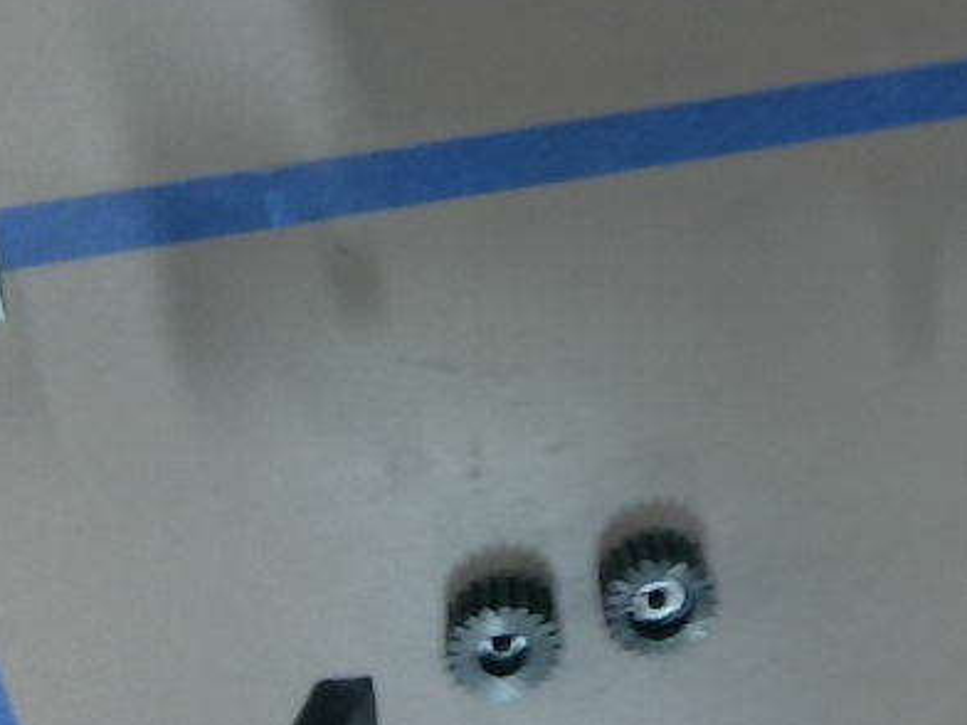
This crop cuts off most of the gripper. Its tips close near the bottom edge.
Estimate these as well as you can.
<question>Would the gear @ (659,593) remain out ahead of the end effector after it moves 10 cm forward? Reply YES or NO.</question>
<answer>NO</answer>
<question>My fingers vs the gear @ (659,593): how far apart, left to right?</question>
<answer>0.7 cm to the left</answer>
